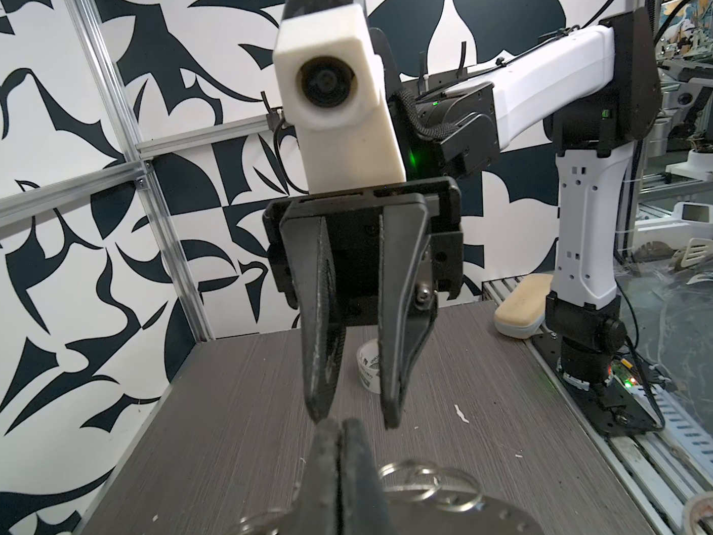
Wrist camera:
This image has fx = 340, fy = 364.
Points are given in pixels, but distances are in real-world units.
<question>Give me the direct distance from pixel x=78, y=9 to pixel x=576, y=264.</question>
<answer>0.933 m or so.</answer>
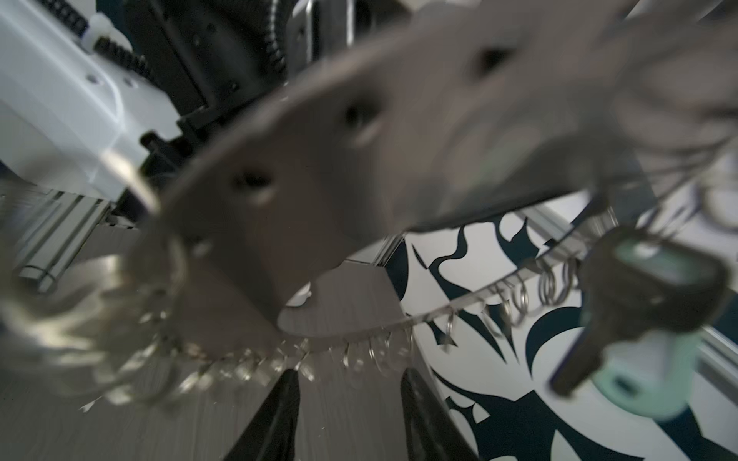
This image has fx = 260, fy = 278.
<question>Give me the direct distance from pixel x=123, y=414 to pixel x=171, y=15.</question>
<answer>0.439 m or so.</answer>
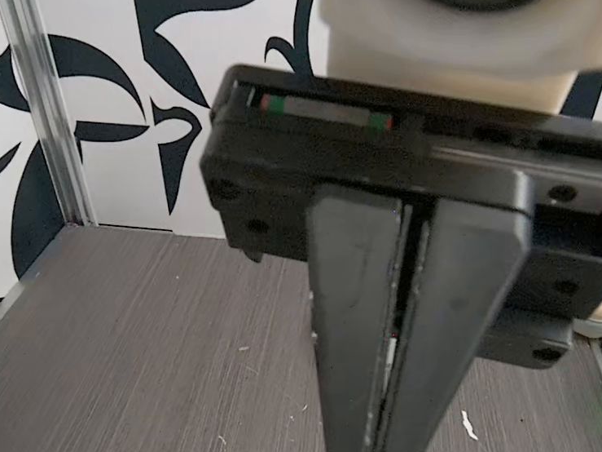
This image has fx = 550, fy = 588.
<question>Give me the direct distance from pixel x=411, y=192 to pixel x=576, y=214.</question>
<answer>0.045 m or so.</answer>
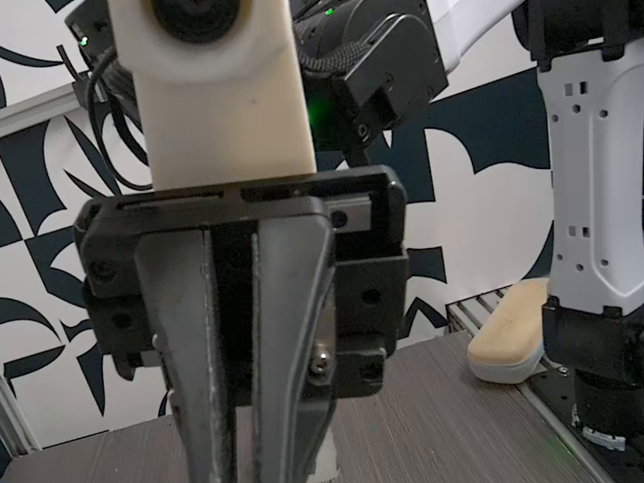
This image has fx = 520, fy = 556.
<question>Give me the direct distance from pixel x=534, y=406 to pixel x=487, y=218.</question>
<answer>0.288 m or so.</answer>
